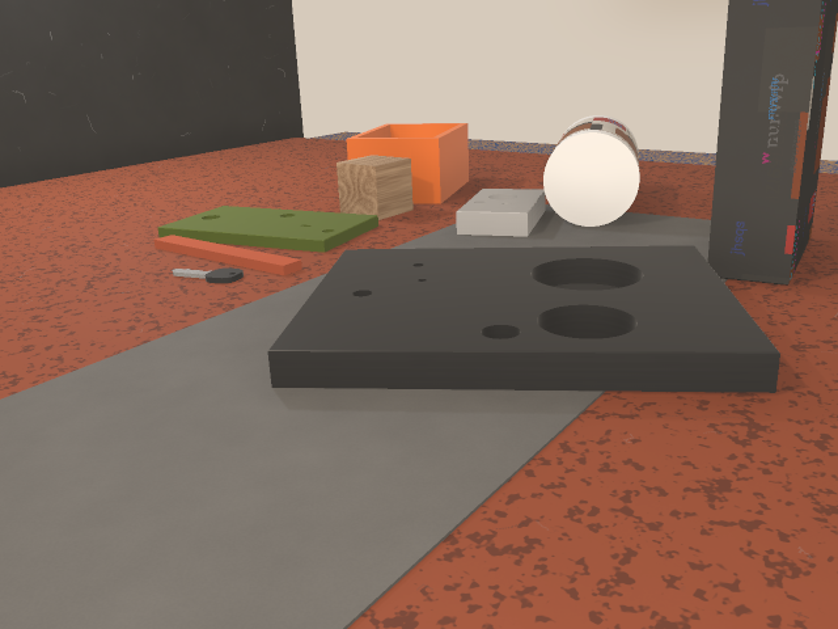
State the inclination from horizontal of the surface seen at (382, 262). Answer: 0 degrees
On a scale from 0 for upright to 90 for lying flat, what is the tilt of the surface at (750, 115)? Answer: 0 degrees
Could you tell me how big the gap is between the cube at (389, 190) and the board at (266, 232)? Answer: 17 mm
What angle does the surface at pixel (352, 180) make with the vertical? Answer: 0 degrees
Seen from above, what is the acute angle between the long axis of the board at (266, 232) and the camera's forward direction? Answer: 64 degrees
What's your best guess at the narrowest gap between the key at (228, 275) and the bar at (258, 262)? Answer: 12 mm
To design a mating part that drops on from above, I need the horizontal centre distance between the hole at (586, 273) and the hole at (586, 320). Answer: 68 mm
